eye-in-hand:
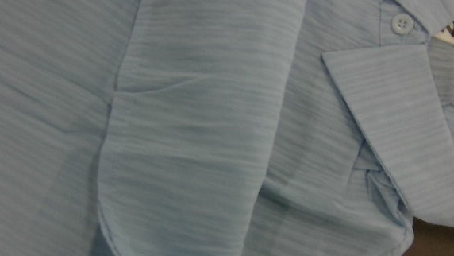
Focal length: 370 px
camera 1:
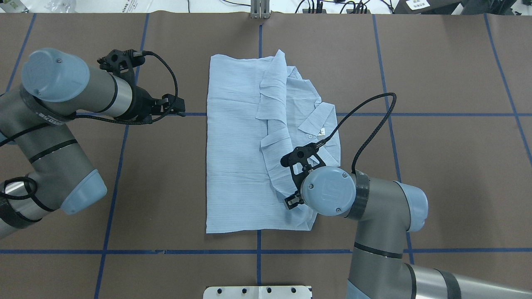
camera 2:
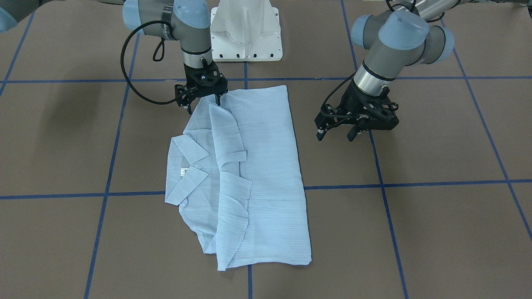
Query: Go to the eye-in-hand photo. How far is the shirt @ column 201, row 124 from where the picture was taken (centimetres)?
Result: Close to 18.4 centimeters.
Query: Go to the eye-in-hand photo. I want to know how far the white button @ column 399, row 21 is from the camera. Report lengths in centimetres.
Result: I'd say 21.7 centimeters.
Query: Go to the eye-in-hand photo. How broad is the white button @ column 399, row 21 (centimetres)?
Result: I'd say 1.3 centimeters.
